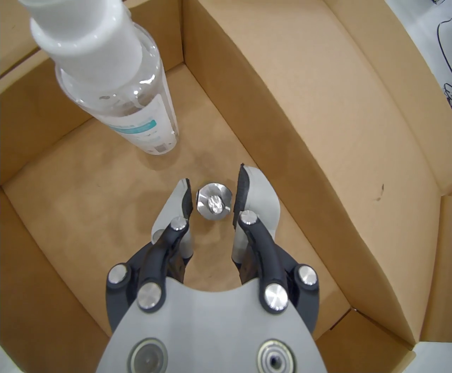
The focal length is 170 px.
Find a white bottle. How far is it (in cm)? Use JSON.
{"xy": [108, 67], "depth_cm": 5.0}
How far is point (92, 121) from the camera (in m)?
0.146
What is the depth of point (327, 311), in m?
0.163
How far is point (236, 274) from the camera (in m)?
0.156
